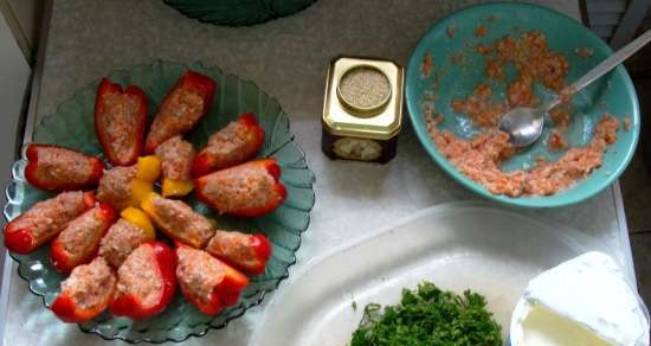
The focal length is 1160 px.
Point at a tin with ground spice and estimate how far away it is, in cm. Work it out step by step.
Pixel: (362, 109)
Edge pixels: (358, 160), (367, 58)
Size in the image = √((367 - 358)² + (160 - 58)²) = 102 px
True size ≈ 9.4 cm
Distance from the camera = focal length × true size / size in the image = 1160 × 9.4 / 102 = 106.9 cm
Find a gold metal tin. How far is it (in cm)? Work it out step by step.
Pixel: (362, 117)
Edge pixels: (324, 98), (401, 106)
Size in the image = √((401 - 324)² + (106 - 98)²) = 77 px
True size ≈ 7.0 cm
Distance from the camera = focal length × true size / size in the image = 1160 × 7.0 / 77 = 105.5 cm
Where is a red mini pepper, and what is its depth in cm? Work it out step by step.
Pixel: (243, 188)
Edge pixels: (197, 193), (283, 185)
Size in the image = √((283 - 197)² + (193 - 185)²) = 86 px
True size ≈ 7.7 cm
Distance from the camera = focal length × true size / size in the image = 1160 × 7.7 / 86 = 103.9 cm
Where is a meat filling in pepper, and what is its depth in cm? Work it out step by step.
Pixel: (179, 220)
Edge pixels: (143, 200), (210, 238)
Size in the image = √((210 - 143)² + (238 - 200)²) = 77 px
True size ≈ 6.8 cm
Distance from the camera = focal length × true size / size in the image = 1160 × 6.8 / 77 = 102.4 cm
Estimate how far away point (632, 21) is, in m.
1.35
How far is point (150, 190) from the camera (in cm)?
104.6
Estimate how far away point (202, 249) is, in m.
1.03
